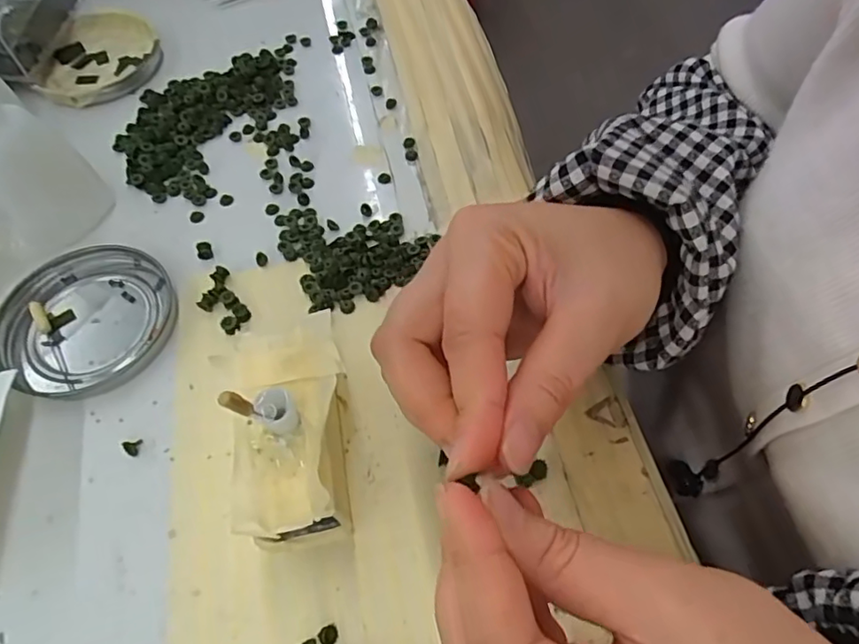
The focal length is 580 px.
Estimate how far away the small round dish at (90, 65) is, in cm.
37.3
